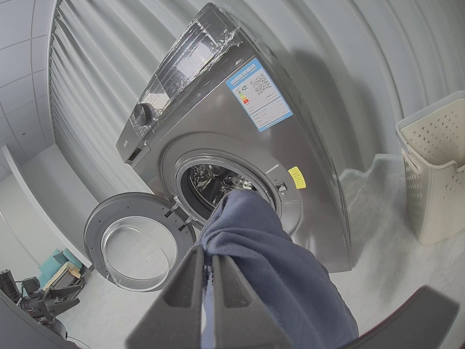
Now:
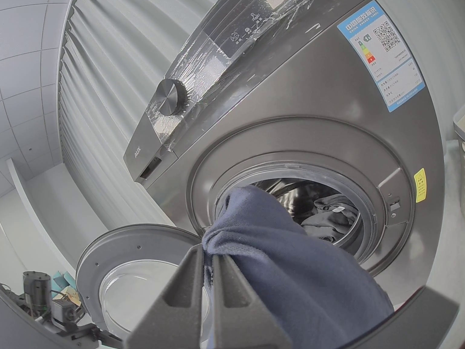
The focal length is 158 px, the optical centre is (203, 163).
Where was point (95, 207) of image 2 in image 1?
[89, 184]
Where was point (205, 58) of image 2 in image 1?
[158, 94]
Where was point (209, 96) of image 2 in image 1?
[163, 116]
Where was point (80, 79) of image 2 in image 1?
[71, 65]
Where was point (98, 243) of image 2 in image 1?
[100, 206]
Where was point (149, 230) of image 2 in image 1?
[134, 196]
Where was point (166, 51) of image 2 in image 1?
[149, 47]
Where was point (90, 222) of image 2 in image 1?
[83, 198]
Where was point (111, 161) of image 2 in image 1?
[103, 141]
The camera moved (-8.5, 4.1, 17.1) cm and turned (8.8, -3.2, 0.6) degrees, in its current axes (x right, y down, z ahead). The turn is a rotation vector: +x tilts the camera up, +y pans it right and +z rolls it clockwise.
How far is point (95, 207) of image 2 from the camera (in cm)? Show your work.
Same point in image 1: (89, 184)
Lens distortion: too large to triangulate
Estimated depth ≈ 293.1 cm
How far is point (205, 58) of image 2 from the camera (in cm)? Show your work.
Same point in image 1: (158, 94)
Lens distortion: too large to triangulate
Estimated depth ≈ 18.8 cm
